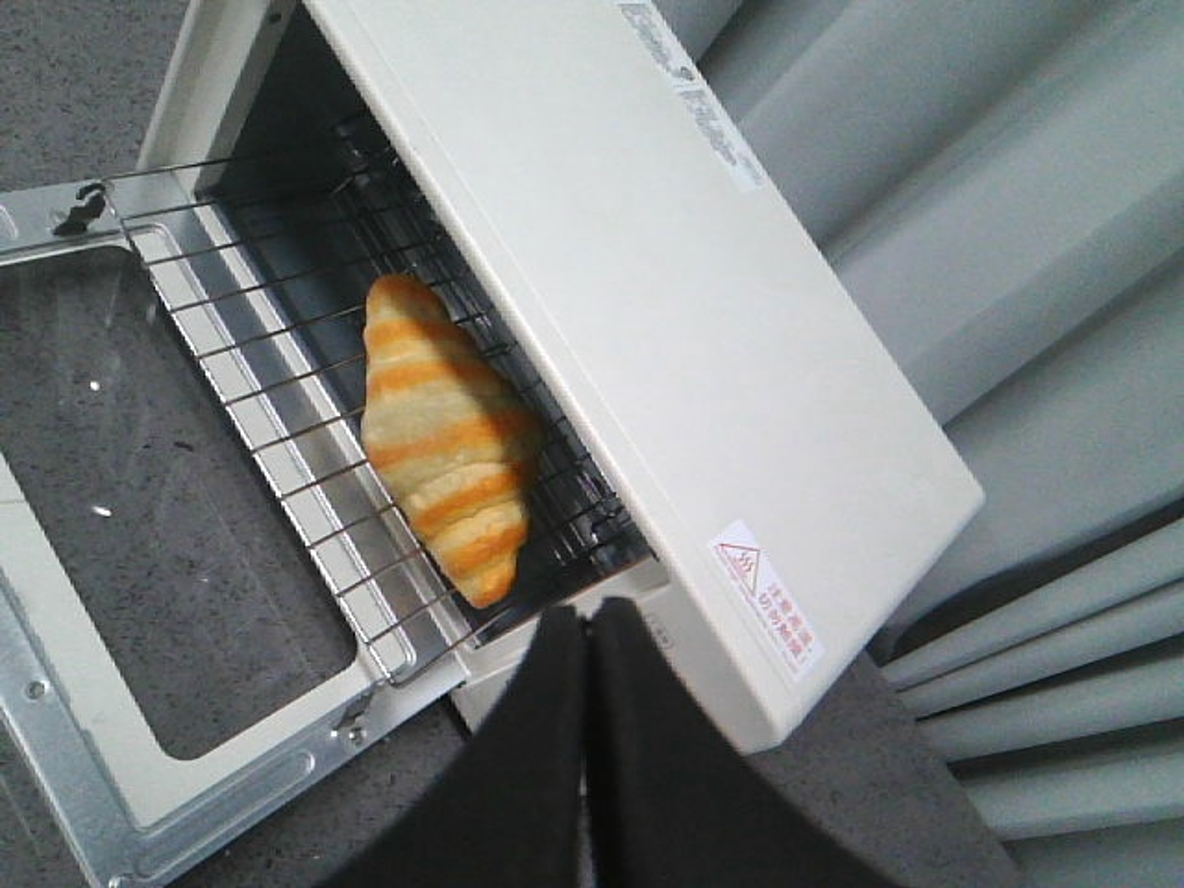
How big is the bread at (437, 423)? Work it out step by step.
Real size ≈ 12.2 cm
Endpoints: (366, 327), (524, 541)
Size in the image = √((524 − 366)² + (541 − 327)²) = 266 px
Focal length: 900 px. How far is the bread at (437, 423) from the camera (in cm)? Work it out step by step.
Distance = focal length × real size / size in the image = 900 × 12.2 / 266 = 41.3 cm
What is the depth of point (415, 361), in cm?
39.5
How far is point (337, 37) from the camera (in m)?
0.33
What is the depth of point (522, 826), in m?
0.07
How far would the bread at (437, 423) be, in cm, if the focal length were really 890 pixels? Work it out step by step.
Distance = focal length × real size / size in the image = 890 × 12.2 / 266 = 40.8 cm
